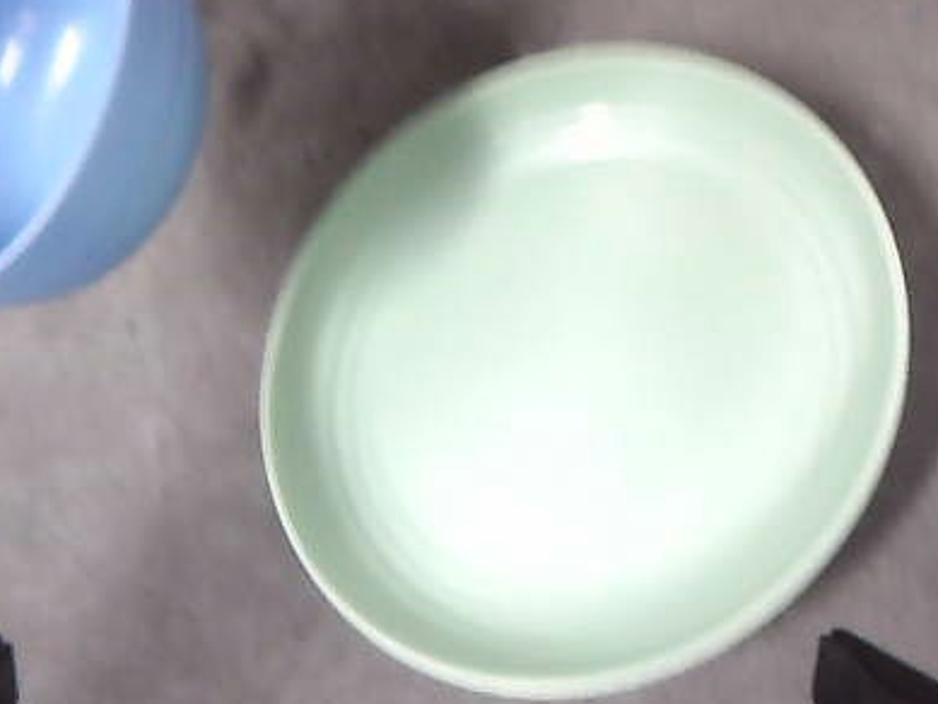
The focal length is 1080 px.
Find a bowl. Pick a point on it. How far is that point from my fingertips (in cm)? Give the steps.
Where the fingertips would meet: pixel (423, 667), depth ≈ 12.3 cm
Bowl: pixel (591, 331), depth ≈ 33.9 cm
Forward = object depth - fingertip depth = 33.9 - 12.3 = 21.6 cm
Right of the fingertips ≈ 5.4 cm
Down from the fingertips ≈ -5.3 cm
Total distance = sqrt(forward^2 + right^2 + down^2) = sqrt(21.6^2 + 5.4^2 + (-5.3)^2) = 22.9 cm
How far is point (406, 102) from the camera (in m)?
0.401
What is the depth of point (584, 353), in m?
0.338
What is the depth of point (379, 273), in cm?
36.7
